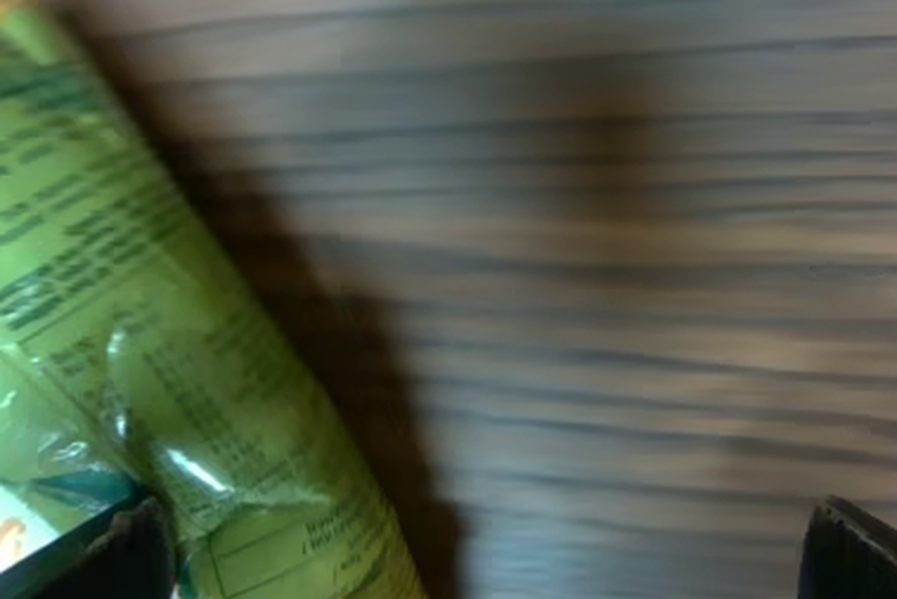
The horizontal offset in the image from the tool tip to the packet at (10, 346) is 2.2 in left.
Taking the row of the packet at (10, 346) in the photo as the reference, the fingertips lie below it.
